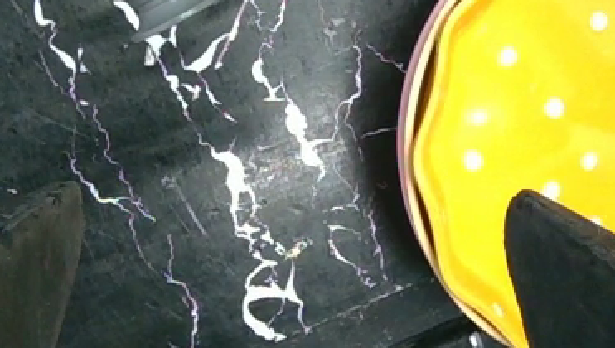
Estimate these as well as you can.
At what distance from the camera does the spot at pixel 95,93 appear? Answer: 28.7 cm
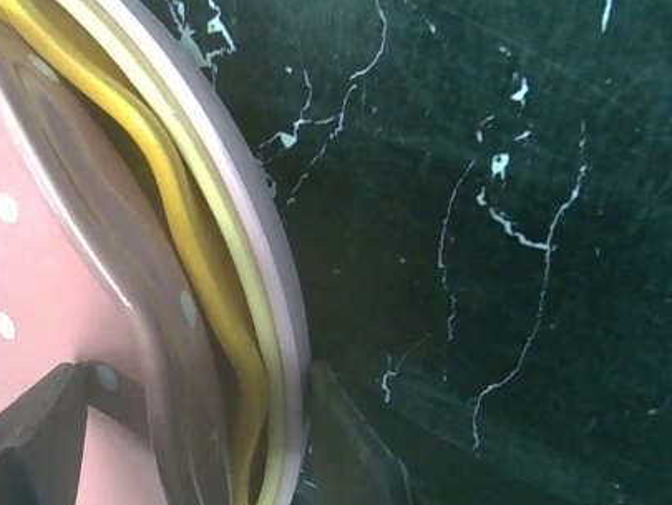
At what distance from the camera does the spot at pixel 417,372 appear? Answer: 16.5 cm
